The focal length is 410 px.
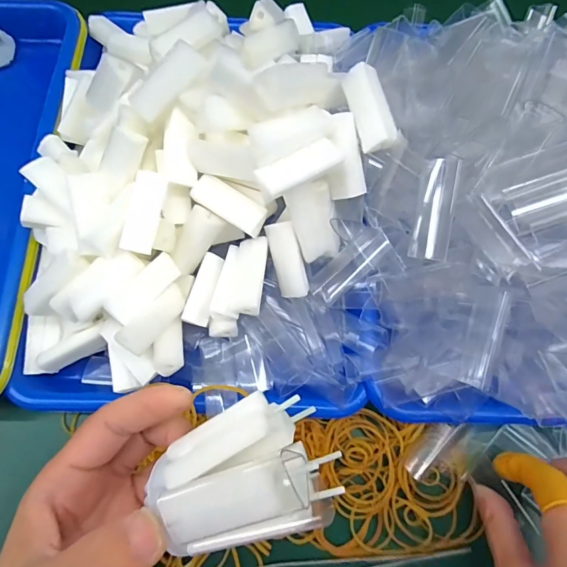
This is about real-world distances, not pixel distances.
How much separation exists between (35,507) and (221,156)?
0.641 feet

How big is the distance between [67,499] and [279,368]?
136mm

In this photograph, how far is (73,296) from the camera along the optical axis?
23.7 cm

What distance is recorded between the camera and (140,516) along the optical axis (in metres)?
0.146

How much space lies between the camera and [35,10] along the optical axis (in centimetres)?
34.2

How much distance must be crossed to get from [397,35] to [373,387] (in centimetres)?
21.1

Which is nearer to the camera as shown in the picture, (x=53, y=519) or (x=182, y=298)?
(x=53, y=519)

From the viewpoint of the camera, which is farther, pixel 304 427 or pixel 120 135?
pixel 304 427

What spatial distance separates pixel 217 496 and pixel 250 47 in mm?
278

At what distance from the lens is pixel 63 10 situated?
1.103 feet

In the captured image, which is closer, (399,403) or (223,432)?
(223,432)

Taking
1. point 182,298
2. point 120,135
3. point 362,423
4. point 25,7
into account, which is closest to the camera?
point 120,135

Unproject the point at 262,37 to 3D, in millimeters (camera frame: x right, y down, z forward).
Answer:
(-15, -174, 284)

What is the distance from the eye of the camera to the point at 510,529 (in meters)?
0.238

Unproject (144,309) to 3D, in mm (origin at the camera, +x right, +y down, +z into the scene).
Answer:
(-80, 15, 233)

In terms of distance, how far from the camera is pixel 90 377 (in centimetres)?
27.5

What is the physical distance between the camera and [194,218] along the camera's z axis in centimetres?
24.4

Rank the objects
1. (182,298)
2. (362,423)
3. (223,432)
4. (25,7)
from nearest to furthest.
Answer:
(223,432) → (182,298) → (362,423) → (25,7)

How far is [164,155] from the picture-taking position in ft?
0.800

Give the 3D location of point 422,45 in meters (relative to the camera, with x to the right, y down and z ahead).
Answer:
(0.079, -0.136, 0.229)

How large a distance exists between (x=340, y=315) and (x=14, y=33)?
1.209ft

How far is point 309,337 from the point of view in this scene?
0.272m

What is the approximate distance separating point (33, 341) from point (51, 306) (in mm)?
51
